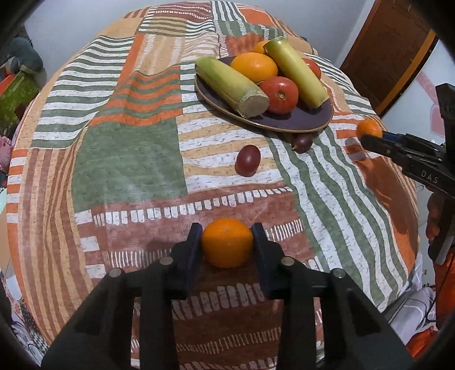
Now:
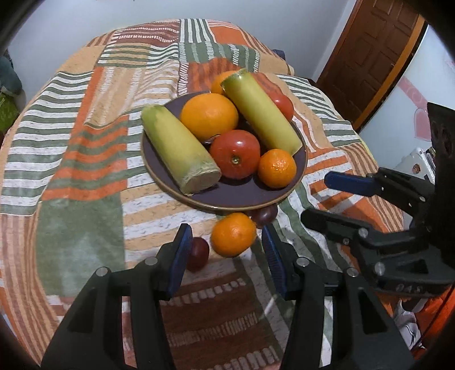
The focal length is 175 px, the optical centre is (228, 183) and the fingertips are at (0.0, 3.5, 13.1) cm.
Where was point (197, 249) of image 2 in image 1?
[250, 155]
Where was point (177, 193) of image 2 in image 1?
[232, 113]
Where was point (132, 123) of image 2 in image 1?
[183, 71]
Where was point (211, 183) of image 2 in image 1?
[260, 111]
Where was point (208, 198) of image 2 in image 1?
[257, 121]
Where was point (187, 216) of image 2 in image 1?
[240, 133]
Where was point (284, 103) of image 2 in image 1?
[314, 67]
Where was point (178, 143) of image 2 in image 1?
[234, 77]
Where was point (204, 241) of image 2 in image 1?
[257, 149]
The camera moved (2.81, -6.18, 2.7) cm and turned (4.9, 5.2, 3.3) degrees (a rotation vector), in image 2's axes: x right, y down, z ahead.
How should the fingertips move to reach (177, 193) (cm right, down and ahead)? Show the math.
Match in image 1: (232, 113)
Lens distortion: small
Corrected for the turn = (232, 113) rotated by (-4.9, -5.2, -3.3) degrees = (213, 130)
Disparity in y = 130 - 193 = -63 px
Pixels from centre = 130 - 183 = -53 px
Depth = (focal length · move down - pixels from centre · move ahead) / disparity = (175 · (-6.18) - (-53) · 2.7) / (-63) = (-1081.5 - (-143.1)) / (-63) = -938.4 / (-63) = 14.9 cm
Right of the camera = (x - centre x) · depth / focal length = (177 - 228) · 14.9 / 175 = -4.3 cm
Down from the camera = (y - centre y) · depth / focal length = (193 - 183) · 14.9 / 175 = 0.9 cm
Offset = (right, down, depth) - fingertips = (-4.3, 0.9, 14.9) - (0.0, 3.5, 13.1) = (-4.3, -2.6, 1.8) cm
Between the fingers? no
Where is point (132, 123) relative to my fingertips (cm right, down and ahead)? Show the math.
Match in image 1: (183, 71)
Lens distortion: too large to triangulate
Estimated depth ≈ 18.4 cm
Right of the camera ≈ -11.9 cm
Down from the camera ≈ -7.4 cm
Offset = (right, down, depth) - fingertips = (-11.9, -7.4, 18.4) - (0.0, 3.5, 13.1) = (-11.9, -10.9, 5.3) cm
Between the fingers? no
